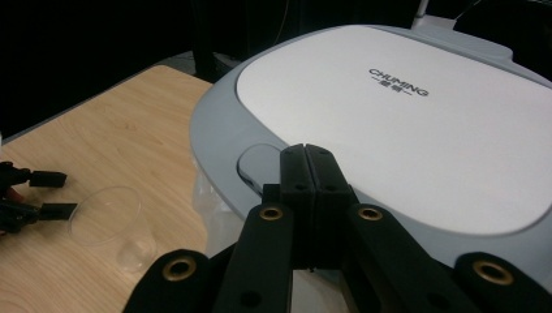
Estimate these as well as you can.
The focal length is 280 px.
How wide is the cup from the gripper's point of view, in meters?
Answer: 0.098 m
